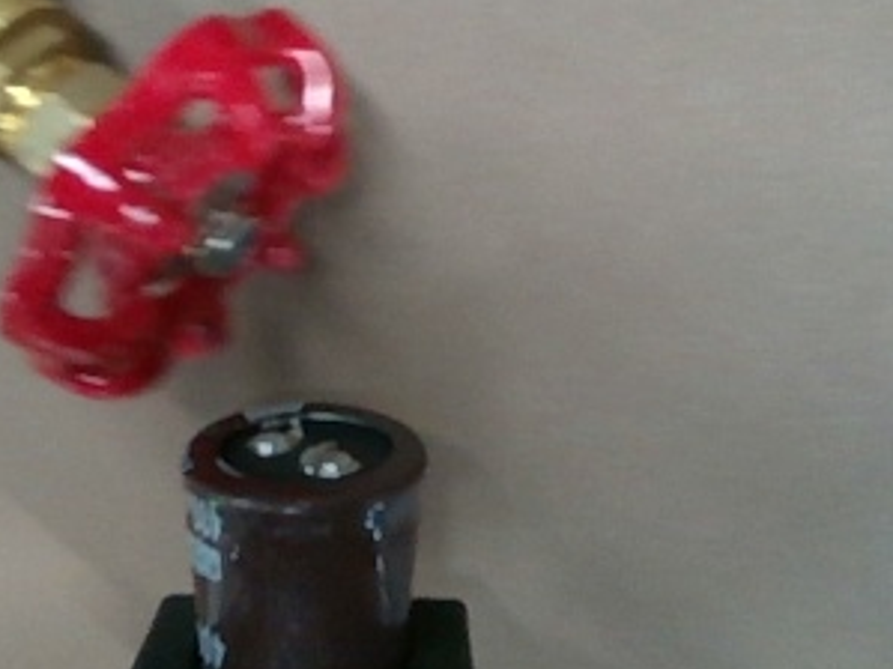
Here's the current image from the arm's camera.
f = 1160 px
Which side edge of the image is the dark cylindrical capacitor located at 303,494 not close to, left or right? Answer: Right.
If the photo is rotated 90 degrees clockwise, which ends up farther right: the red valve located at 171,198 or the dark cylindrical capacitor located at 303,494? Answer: The red valve.
